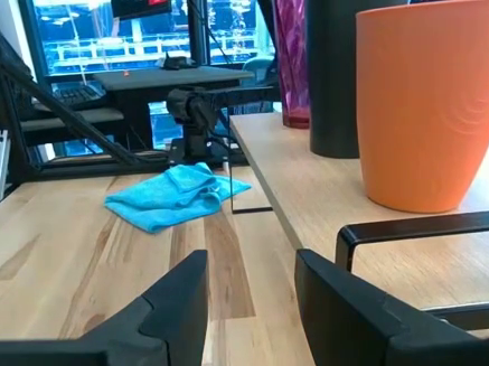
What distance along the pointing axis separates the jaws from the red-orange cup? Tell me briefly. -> 8.0 centimetres forward.
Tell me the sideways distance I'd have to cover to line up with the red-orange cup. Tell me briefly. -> About 8.9 centimetres right, I think.
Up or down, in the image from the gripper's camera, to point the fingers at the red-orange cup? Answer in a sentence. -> Go up to aim at the red-orange cup.
